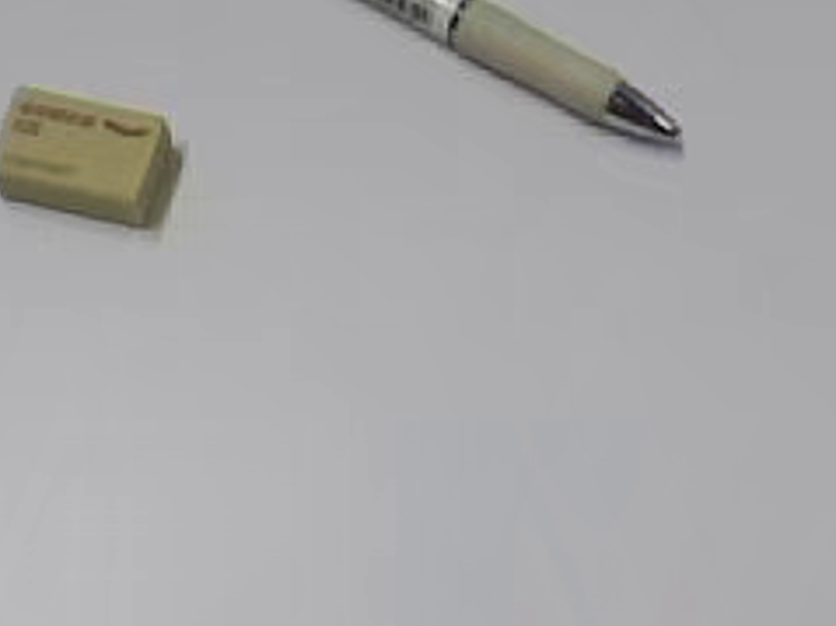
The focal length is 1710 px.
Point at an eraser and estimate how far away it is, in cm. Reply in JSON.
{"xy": [68, 152], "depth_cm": 35.1}
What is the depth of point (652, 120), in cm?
36.5
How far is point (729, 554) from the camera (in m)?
0.336
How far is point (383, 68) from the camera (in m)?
0.374
